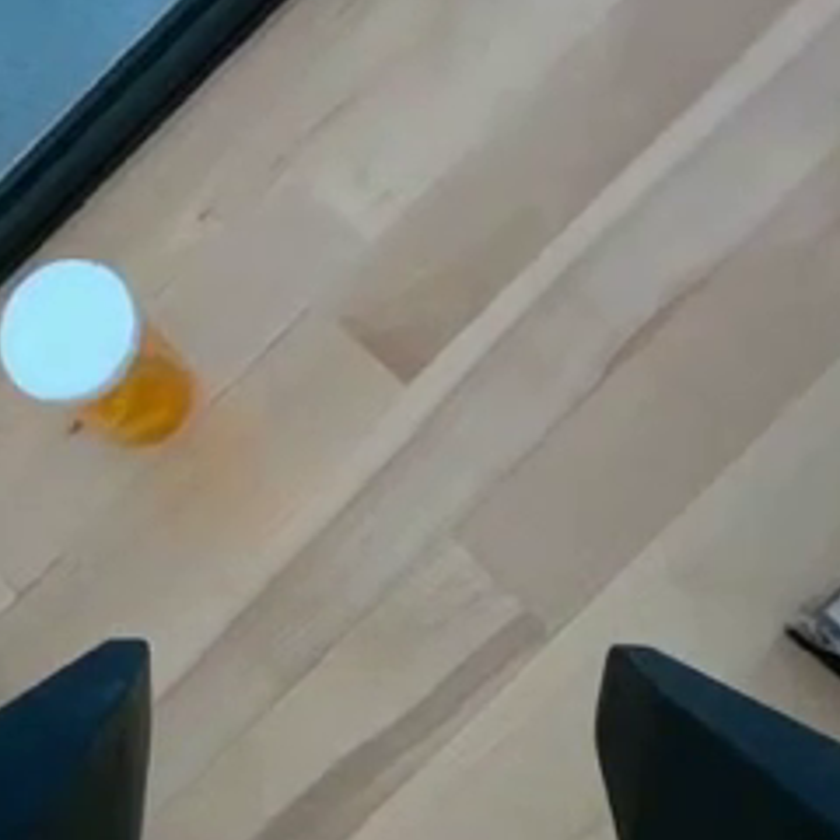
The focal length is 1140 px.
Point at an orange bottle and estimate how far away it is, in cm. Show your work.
Position in the image: (92, 358)
Endpoints: (51, 403), (137, 317)
Size in pixels = √((137 − 51)² + (403 − 317)²) = 122 px
Real size ≈ 3.7 cm
Depth = focal length × real size ÷ size in pixels = 1140 × 3.7 ÷ 122 = 34.6 cm
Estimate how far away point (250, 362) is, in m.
0.404
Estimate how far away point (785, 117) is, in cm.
37.1
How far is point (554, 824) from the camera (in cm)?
34.5
